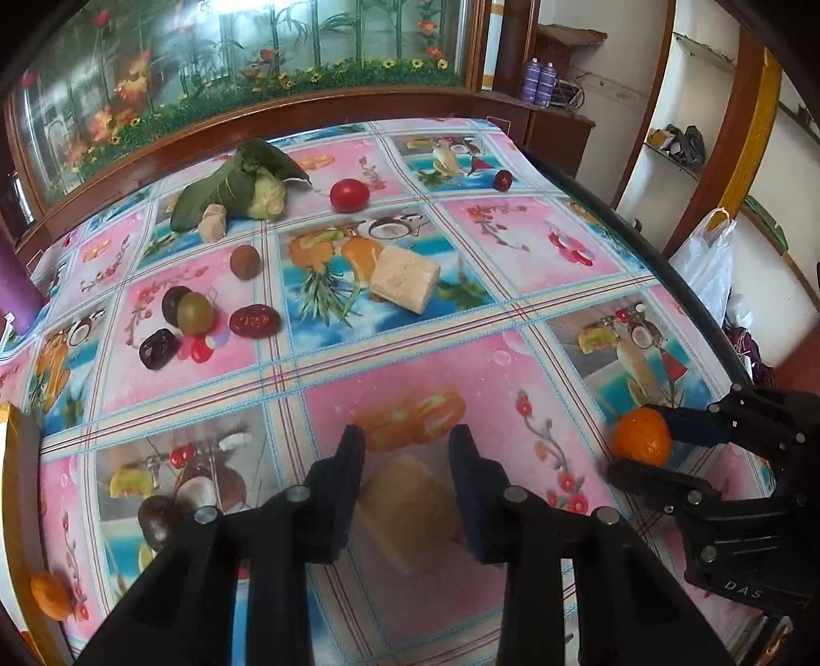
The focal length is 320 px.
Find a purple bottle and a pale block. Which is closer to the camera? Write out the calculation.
Purple bottle: at (542, 102), depth: about 88.2 cm
Pale block: at (405, 278), depth: about 16.3 cm
Compare the depths: 16.3 < 88.2
Closer: pale block
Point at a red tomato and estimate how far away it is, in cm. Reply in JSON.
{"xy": [348, 195], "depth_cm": 22.7}
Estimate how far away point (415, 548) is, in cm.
11.1
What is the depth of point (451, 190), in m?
0.277
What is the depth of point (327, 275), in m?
0.197
